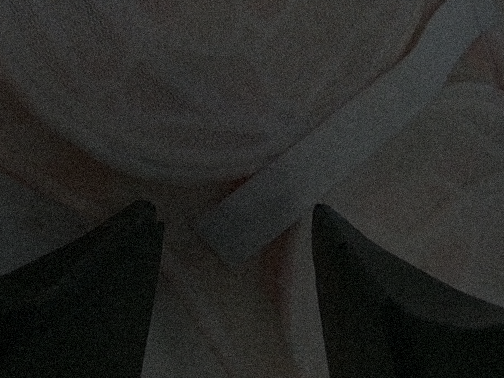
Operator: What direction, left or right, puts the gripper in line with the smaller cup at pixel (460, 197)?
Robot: right
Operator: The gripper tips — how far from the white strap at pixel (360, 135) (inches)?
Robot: 2.7 inches
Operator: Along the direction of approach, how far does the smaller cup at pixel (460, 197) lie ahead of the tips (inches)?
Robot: 1.8 inches
